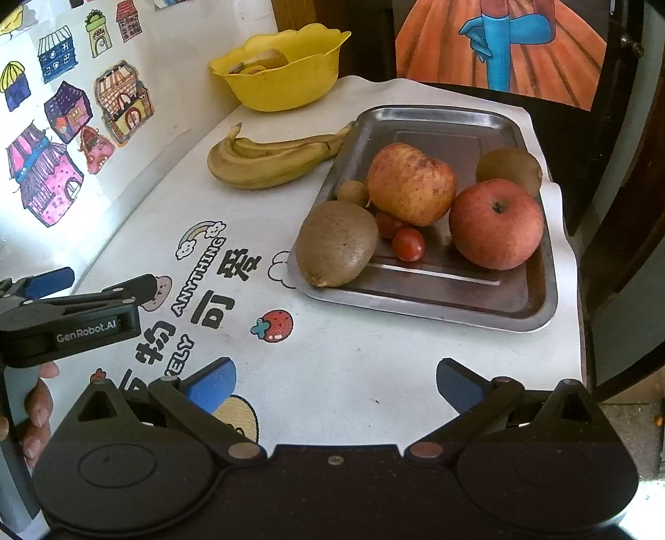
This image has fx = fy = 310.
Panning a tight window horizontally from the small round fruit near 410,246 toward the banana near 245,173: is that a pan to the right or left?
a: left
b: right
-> a: left
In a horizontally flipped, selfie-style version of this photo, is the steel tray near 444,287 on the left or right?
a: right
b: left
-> b: left
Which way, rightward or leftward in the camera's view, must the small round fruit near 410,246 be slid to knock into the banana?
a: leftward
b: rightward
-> a: leftward
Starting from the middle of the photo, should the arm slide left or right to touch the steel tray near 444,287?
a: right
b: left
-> a: right
